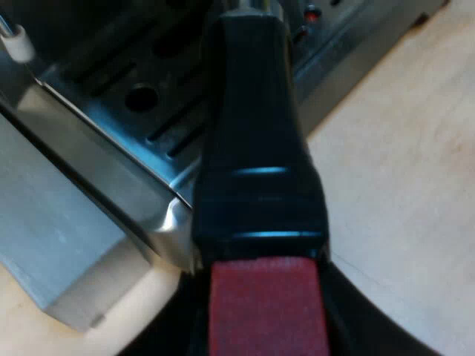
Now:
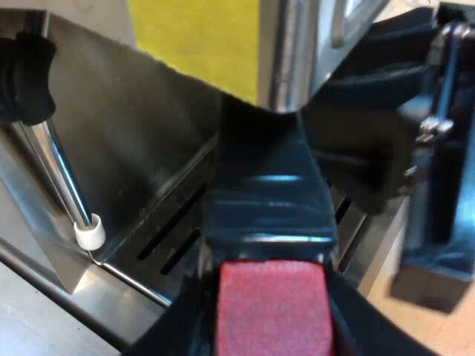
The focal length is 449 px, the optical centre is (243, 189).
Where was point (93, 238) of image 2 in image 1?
[21, 49]
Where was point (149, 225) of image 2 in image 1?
[92, 54]
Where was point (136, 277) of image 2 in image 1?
[69, 96]
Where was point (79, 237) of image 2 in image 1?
[7, 47]
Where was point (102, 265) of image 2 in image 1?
[44, 86]
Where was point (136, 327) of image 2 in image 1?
[62, 137]
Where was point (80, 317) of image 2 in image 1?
[20, 126]
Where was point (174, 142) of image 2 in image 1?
out of view
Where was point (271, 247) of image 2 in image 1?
moved
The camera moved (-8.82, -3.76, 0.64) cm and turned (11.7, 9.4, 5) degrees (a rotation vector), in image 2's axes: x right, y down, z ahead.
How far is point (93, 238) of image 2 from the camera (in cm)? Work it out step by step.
In image 1: (21, 49)
Lens distortion: small
Without the rotation = (21, 49) rotated by (-11.7, -9.4, -5) degrees = (-77, 160)
Shift in x = -77 − 93 = -170 px
Pixels from centre = -77 − 243 = -320 px
Depth = (focal length × move right − pixels from centre × move ahead) / shift = (449 × (-8.82) − (-320) × 0.64) / (-170) = (-3960.18 − (-204.8)) / (-170) = -3755.38 / (-170) = 22.1 cm
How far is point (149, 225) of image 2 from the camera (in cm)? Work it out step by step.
In image 1: (92, 54)
Lens distortion: small
Without the rotation = (92, 54) rotated by (-11.7, -9.4, -5) degrees = (4, 161)
Shift in x = 4 − 149 = -145 px
Pixels from centre = 4 − 243 = -239 px
Depth = (focal length × move right − pixels from centre × move ahead) / shift = (449 × (-8.82) − (-239) × 0.64) / (-145) = (-3960.18 − (-152.96)) / (-145) = -3807.22 / (-145) = 26.3 cm
